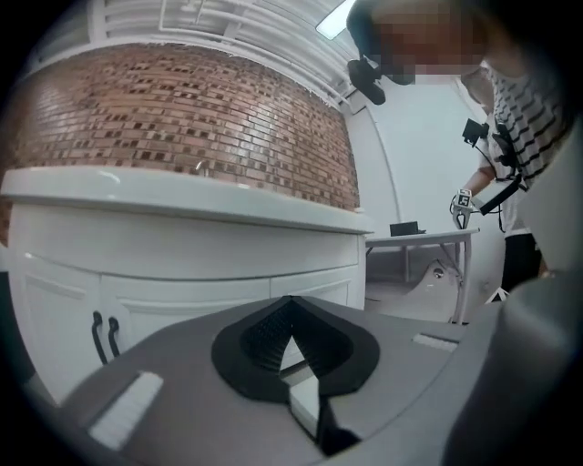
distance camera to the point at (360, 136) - 53.8 in
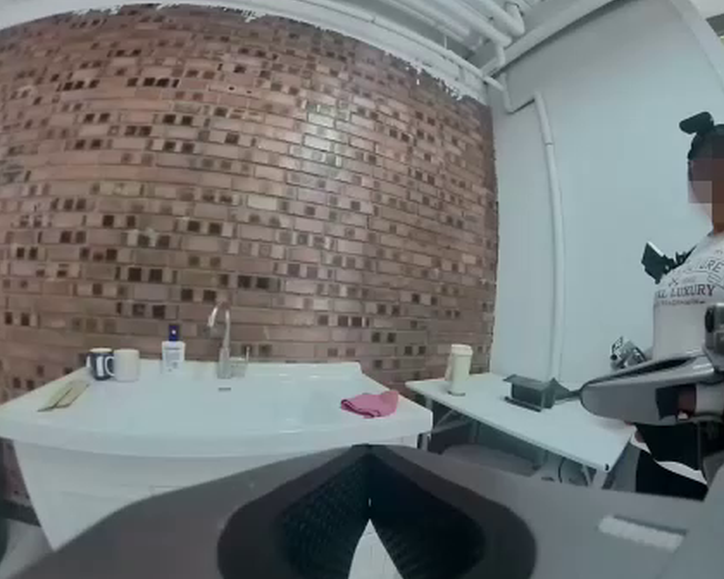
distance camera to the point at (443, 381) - 41.6 in
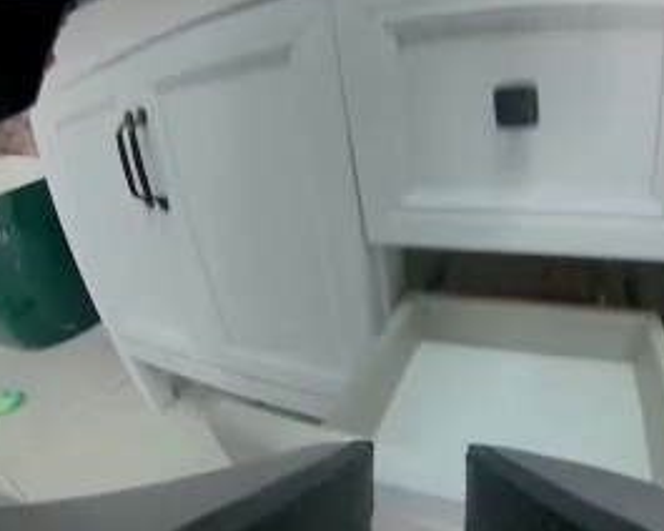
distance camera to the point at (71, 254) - 46.1 in
